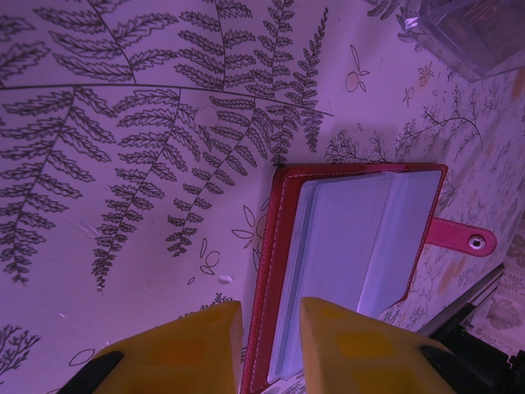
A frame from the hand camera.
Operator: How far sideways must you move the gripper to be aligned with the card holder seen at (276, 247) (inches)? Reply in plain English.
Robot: 0.1 inches to the right, roughly.
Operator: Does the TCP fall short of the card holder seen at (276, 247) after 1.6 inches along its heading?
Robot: no
